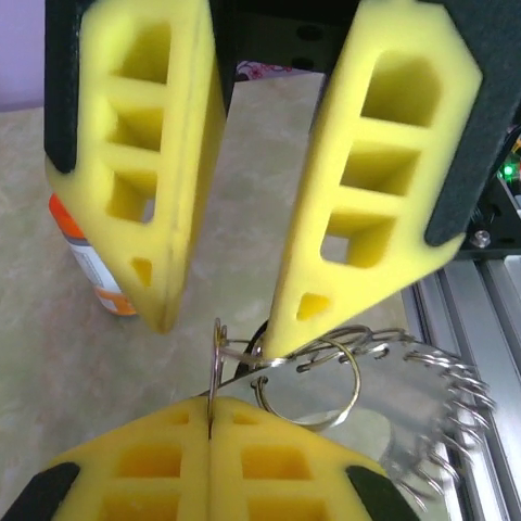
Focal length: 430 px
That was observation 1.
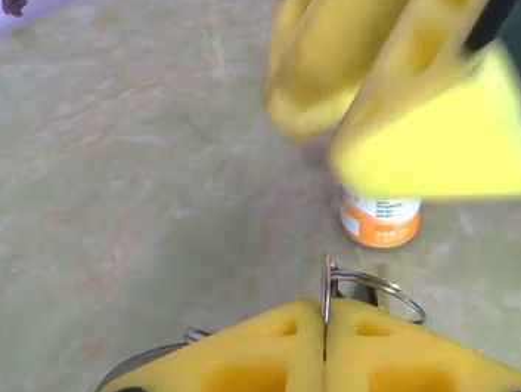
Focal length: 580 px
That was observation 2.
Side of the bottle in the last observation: right.
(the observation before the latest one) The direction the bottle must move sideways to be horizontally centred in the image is right.
